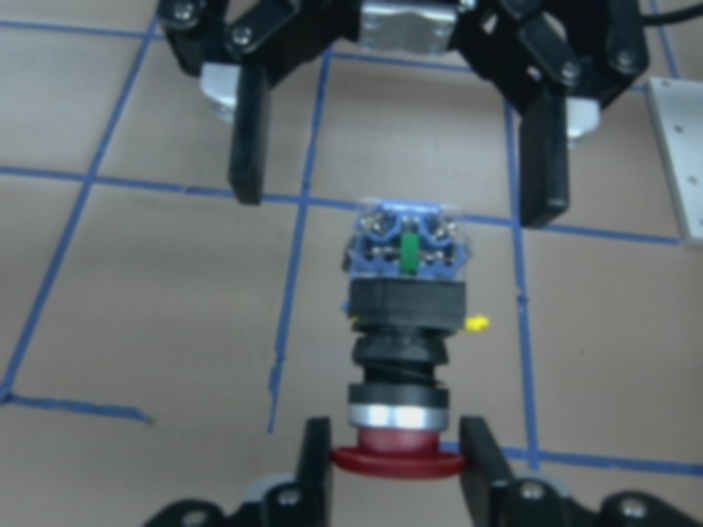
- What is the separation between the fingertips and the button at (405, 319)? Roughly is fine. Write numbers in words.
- two inches
